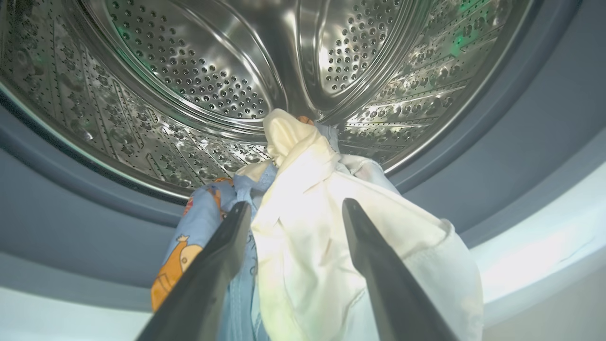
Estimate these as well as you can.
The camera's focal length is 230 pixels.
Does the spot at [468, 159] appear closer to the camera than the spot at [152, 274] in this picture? no
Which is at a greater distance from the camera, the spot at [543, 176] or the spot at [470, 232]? the spot at [470, 232]
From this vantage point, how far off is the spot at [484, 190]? 13.7 cm
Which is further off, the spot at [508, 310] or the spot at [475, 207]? the spot at [508, 310]
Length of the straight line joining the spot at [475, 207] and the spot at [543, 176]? 3.6 cm
